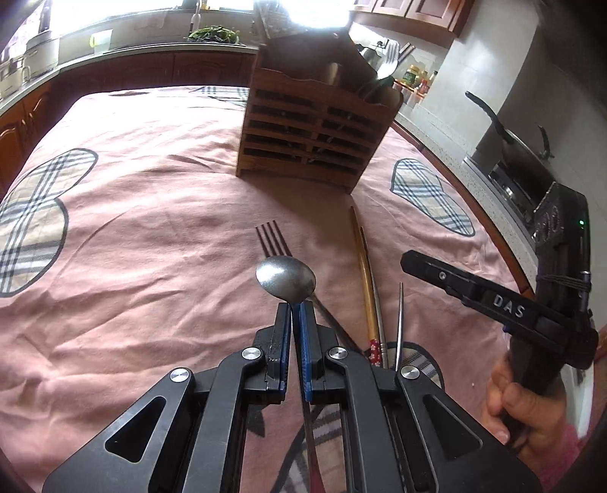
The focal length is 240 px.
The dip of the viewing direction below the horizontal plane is 47°.
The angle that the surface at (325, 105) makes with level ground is 89°.
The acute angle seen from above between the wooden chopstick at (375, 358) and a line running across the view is 83°.
